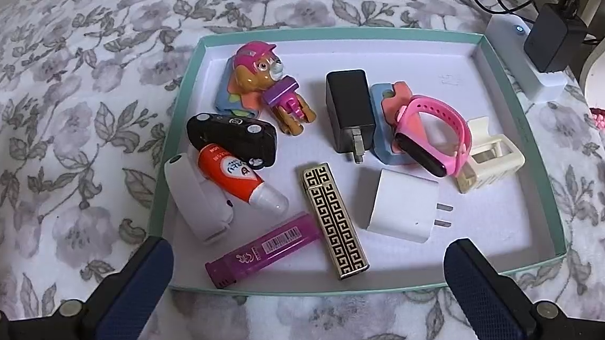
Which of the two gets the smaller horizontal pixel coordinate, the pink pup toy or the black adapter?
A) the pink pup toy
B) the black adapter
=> A) the pink pup toy
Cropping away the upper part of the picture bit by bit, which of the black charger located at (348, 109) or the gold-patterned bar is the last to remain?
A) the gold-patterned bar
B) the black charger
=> A) the gold-patterned bar
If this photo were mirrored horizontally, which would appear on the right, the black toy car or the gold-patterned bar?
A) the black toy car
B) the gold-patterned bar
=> A) the black toy car
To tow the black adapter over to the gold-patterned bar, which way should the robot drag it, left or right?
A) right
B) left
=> B) left
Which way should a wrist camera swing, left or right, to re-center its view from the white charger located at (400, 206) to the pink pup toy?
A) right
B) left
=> B) left
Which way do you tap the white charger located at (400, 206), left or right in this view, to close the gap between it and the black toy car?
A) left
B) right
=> A) left
